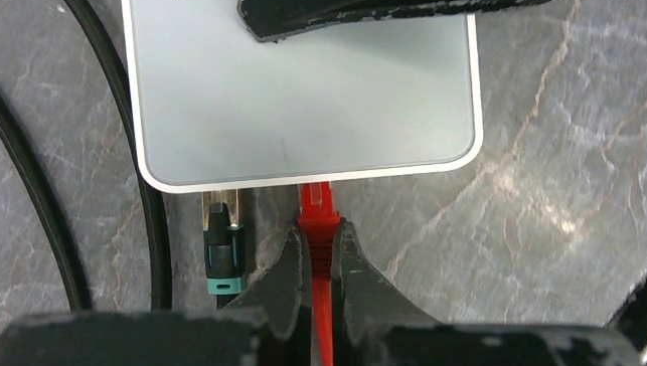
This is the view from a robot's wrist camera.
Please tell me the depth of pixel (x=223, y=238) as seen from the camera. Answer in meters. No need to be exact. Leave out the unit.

0.14

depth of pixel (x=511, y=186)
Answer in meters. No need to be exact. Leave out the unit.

0.15

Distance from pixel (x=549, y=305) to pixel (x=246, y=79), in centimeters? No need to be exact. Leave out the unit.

13

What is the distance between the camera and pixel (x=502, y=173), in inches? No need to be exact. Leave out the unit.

6

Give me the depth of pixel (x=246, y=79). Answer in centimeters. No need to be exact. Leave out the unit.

12

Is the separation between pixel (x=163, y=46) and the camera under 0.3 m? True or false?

True.

